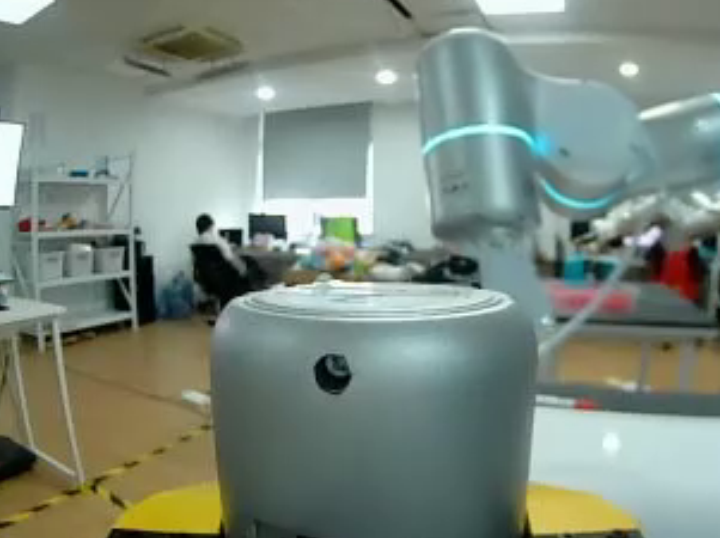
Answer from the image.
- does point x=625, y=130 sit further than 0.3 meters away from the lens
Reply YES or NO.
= YES.
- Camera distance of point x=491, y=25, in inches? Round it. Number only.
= 140
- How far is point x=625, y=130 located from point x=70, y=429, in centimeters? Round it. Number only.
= 198
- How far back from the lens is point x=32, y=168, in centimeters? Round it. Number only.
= 362
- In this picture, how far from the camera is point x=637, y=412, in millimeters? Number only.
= 663
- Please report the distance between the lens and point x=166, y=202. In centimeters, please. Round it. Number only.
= 519
